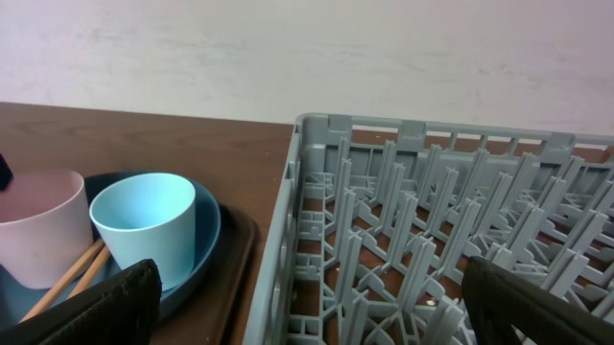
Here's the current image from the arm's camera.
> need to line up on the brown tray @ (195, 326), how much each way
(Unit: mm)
88 to the left; 144 down
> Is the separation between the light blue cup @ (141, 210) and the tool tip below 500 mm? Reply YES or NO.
YES.
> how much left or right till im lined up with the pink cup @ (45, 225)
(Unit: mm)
191 to the left
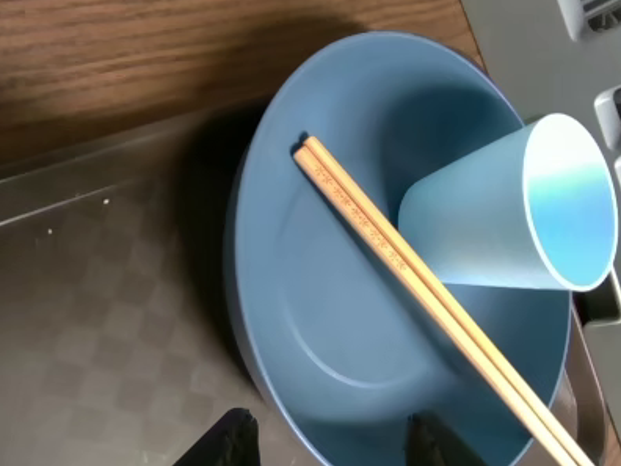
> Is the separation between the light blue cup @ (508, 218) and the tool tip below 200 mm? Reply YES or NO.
YES.
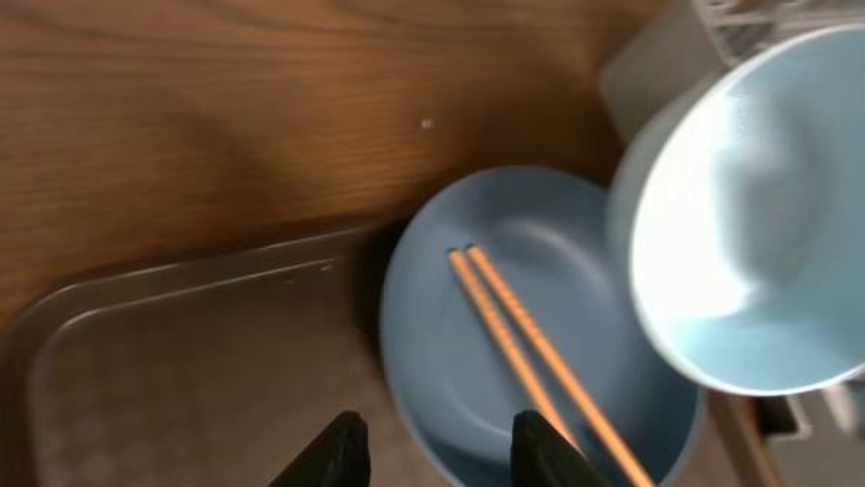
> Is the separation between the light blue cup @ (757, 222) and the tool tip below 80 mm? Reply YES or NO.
NO.
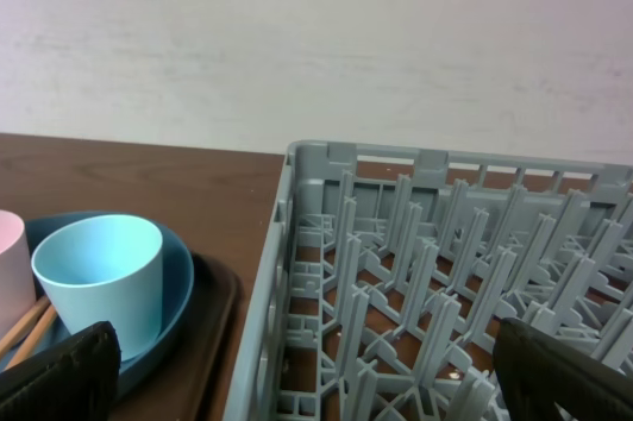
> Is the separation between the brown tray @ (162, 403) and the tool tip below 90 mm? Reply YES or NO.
NO.
